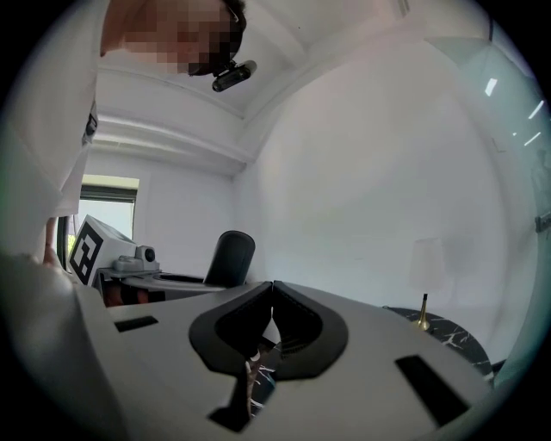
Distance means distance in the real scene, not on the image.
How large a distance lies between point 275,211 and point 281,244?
274mm

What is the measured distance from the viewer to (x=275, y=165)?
1097mm

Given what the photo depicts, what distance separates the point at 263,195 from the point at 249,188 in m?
0.264

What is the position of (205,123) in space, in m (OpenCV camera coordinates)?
(-0.925, -1.234, 1.343)

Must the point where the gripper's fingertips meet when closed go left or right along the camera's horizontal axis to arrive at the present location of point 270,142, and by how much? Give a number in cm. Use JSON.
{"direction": "left", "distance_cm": 5.0}

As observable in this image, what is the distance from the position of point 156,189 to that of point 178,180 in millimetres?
250

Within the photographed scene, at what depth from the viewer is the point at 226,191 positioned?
1.548m

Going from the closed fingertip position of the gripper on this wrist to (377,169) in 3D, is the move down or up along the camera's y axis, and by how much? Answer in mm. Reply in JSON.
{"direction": "up", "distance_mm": 324}

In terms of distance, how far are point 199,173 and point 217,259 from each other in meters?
1.549

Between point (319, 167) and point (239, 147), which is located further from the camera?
point (239, 147)

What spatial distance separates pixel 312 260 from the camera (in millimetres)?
840

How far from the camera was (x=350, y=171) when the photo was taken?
0.686 meters

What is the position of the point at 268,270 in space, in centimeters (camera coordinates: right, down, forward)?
(-7.6, 46.4, 112.5)

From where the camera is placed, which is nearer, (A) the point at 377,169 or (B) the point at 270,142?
(A) the point at 377,169

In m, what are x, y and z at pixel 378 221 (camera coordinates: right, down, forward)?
(0.539, 0.017, 0.587)

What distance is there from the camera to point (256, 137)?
132.2cm

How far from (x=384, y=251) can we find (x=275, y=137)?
1.249 metres

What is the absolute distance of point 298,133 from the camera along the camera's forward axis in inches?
37.08

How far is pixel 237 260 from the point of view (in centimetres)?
13.7

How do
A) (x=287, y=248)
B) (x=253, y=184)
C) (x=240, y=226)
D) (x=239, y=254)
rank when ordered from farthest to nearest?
(x=240, y=226) > (x=253, y=184) > (x=287, y=248) > (x=239, y=254)

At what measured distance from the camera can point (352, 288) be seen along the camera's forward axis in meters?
0.652

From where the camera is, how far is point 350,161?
682 millimetres

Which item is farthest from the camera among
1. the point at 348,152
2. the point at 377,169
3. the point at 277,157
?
the point at 277,157

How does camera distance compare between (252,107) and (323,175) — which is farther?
(252,107)

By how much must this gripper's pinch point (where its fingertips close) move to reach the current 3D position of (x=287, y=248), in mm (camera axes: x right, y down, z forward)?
(95, 178, 879)

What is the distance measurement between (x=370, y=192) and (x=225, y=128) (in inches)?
75.35

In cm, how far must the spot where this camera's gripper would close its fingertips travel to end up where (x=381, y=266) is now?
75.3
